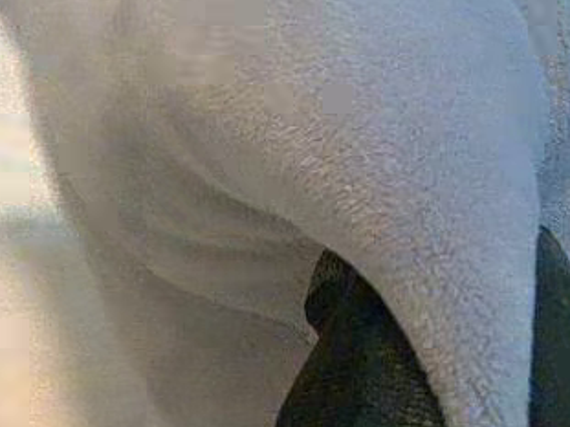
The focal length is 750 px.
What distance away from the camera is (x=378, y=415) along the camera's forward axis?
0.194ft

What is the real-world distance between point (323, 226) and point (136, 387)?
275mm

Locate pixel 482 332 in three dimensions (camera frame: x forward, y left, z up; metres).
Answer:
(0.060, -0.016, -0.010)

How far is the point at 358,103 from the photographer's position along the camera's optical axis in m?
0.070

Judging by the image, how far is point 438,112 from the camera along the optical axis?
0.069 metres

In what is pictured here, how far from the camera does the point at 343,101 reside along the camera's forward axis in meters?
0.070

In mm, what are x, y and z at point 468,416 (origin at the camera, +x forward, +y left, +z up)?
(58, -14, -16)

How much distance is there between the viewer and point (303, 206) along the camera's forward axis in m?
0.071

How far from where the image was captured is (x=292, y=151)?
0.233ft

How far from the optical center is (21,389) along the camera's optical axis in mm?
324

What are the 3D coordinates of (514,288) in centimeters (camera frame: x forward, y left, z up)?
(6.1, -1.9, -0.6)

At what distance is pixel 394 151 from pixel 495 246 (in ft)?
0.040

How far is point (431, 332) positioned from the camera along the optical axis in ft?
0.198

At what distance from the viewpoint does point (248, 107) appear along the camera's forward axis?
0.253ft

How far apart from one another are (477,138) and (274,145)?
1.9 centimetres
